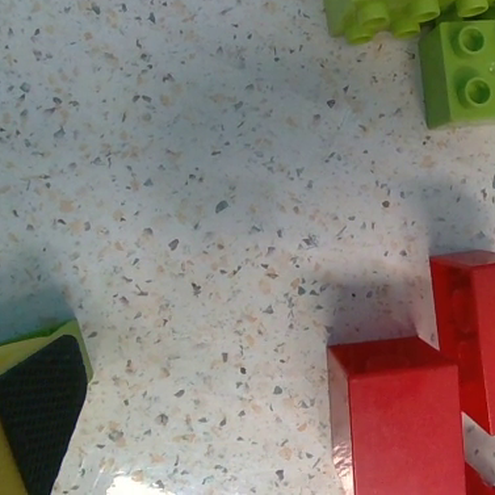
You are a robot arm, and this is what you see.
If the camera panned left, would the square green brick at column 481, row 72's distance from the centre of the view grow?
yes
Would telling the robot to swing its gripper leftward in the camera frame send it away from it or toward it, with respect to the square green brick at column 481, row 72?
away from it
